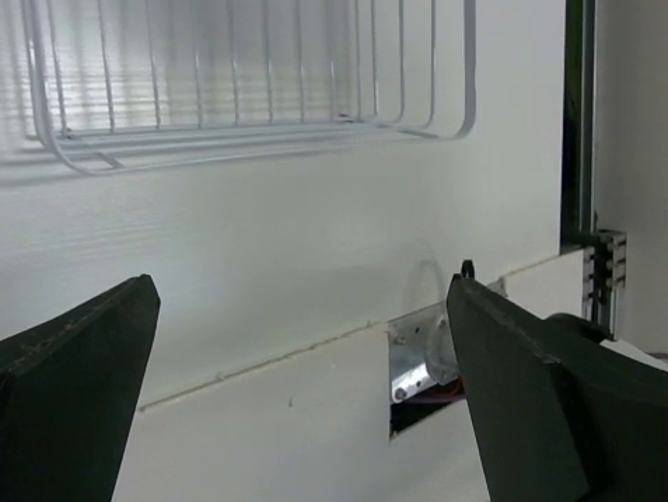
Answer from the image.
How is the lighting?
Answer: The lighting is rather dim, with a cool grey tint across the white surfaces.
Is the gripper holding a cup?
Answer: No, it isn't.
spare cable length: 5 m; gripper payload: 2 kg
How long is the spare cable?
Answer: 5 m
Compute the depth of the rack at pixel (235, 37) in camera coordinates. Answer in a sentence.
Answer: The camera's distance to the rack at pixel (235, 37) comes out to 40.4 cm.
From the camera, how far is pixel (644, 274)? Answer in a sentence.
Answer: From the lens, pixel (644, 274) is about 88.9 cm away.
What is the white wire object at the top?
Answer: It is a white wire rack or basket.
